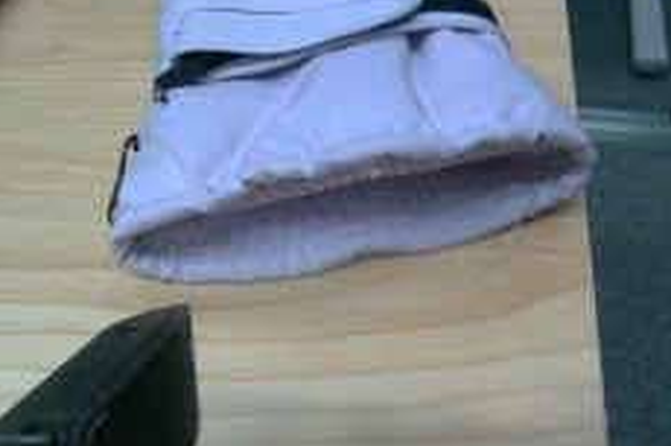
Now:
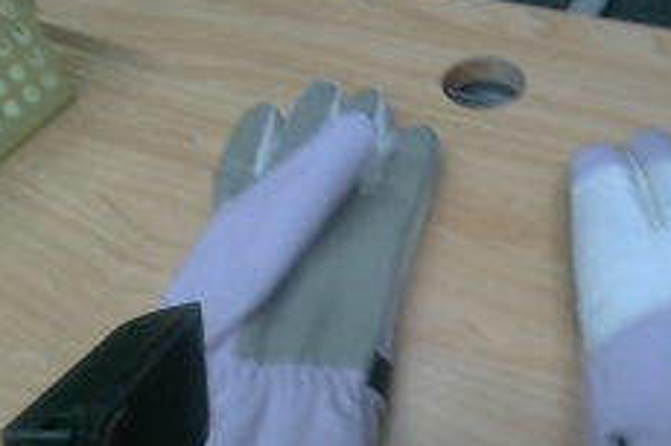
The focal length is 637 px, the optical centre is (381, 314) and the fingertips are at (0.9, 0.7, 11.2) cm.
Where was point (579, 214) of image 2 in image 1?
out of view
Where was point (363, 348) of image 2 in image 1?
out of view
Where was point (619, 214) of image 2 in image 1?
out of view
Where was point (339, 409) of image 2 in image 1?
out of view
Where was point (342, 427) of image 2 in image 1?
out of view
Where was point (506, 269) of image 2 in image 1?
[106, 3]
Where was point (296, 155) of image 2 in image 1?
out of view
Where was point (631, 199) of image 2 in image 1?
out of view
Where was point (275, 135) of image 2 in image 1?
out of view
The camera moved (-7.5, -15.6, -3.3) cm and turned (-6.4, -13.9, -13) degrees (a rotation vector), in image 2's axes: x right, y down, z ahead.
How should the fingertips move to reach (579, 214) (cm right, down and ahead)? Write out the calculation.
Same point in image 1: out of view, so can't triangulate
Depth by eye ≈ 28.3 cm
Right of the camera = (x − centre x) × depth / focal length = (579 − 381) × 28.3 / 637 = 8.8 cm
Down from the camera = (y − centre y) × depth / focal length = (214 − 314) × 28.3 / 637 = -4.4 cm
From the fingertips = (right, down, depth) − fingertips = (8.8, -4.4, 28.3) − (0.9, 0.7, 11.2) = (7.9, -5.1, 17.1) cm
Would the fingertips close on that exact spot? no
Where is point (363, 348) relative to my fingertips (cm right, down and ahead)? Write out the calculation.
Same point in image 1: out of view, so can't triangulate
Depth by eye ≈ 25.2 cm
Right of the camera = (x − centre x) × depth / focal length = (363 − 381) × 25.2 / 637 = -0.7 cm
Down from the camera = (y − centre y) × depth / focal length = (348 − 314) × 25.2 / 637 = 1.3 cm
From the fingertips = (right, down, depth) − fingertips = (-0.7, 1.3, 25.2) − (0.9, 0.7, 11.2) = (-1.6, 0.6, 14.0) cm
Would the fingertips close on that exact spot? no
